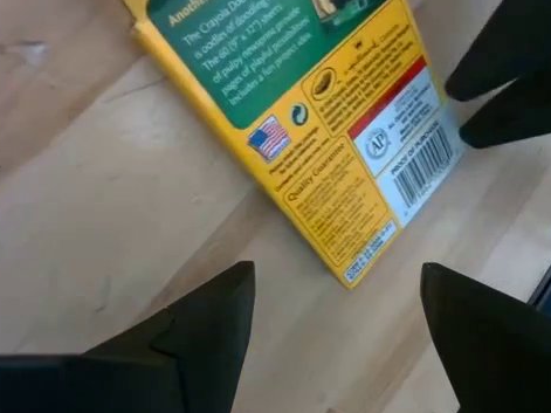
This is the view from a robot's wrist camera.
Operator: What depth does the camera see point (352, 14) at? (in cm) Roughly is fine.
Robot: Roughly 10 centimeters
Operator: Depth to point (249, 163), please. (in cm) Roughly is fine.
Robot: Roughly 9 centimeters
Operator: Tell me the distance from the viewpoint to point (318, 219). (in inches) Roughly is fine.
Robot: Roughly 4 inches
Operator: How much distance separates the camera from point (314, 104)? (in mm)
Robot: Roughly 100 millimeters
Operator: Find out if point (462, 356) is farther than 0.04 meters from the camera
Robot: Yes
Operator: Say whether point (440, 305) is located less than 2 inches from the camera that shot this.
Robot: No
